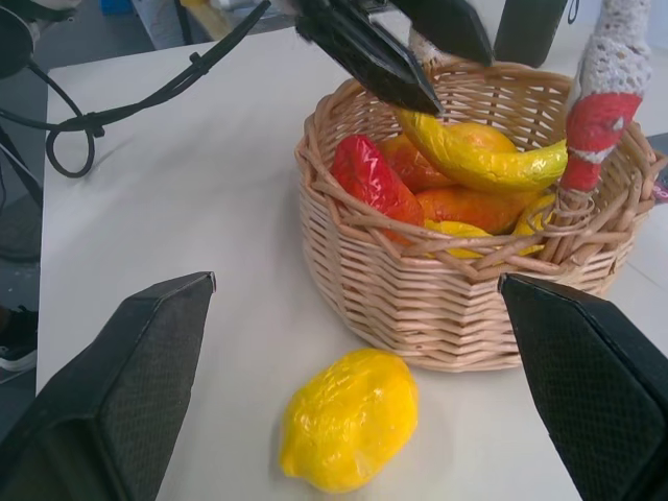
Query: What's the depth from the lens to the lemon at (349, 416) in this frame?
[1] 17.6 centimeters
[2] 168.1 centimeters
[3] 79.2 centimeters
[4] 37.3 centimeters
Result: 1
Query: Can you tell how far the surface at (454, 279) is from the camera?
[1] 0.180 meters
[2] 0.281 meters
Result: 1
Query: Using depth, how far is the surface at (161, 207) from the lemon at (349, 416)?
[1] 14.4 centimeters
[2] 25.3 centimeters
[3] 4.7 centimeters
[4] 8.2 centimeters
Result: 2
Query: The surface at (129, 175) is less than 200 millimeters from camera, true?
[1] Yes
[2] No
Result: 2
